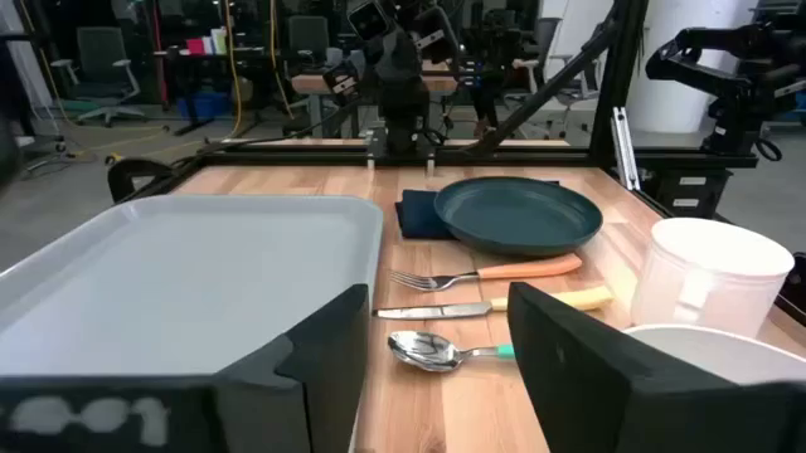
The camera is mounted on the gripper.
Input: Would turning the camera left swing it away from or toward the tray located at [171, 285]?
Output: toward
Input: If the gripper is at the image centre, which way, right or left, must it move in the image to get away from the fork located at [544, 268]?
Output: left
